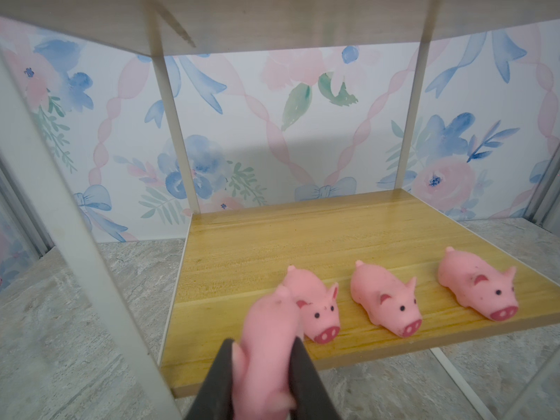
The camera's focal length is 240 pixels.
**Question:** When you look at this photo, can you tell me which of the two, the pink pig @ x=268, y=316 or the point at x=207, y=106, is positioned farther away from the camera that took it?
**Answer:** The point at x=207, y=106.

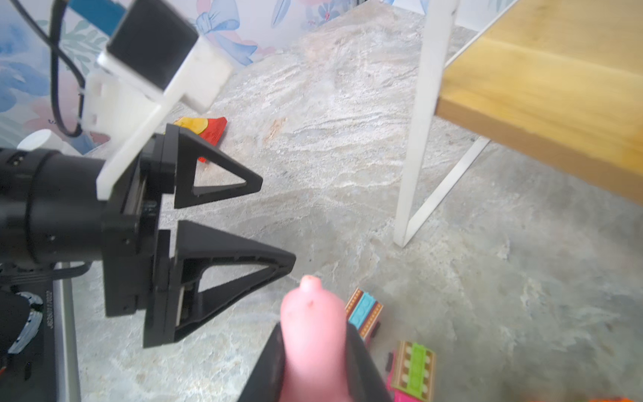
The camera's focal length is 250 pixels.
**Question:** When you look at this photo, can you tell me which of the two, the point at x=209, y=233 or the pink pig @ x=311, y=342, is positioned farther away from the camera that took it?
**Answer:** The point at x=209, y=233.

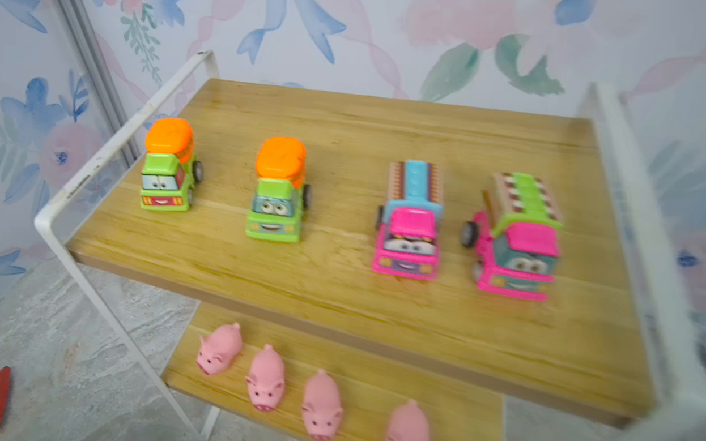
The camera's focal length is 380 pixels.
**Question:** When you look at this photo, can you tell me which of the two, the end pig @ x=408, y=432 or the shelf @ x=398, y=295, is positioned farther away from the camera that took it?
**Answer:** The end pig.

